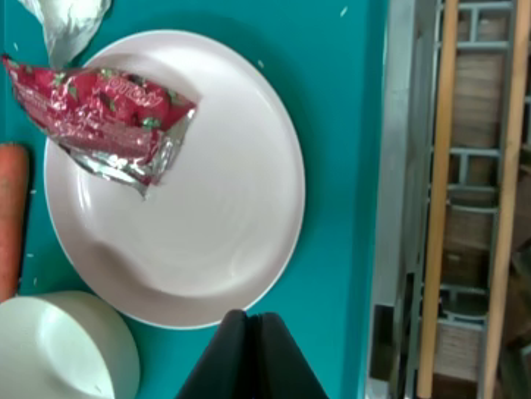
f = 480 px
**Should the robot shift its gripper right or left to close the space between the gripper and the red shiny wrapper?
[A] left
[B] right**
[A] left

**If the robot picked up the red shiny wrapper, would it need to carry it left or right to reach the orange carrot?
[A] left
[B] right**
[A] left

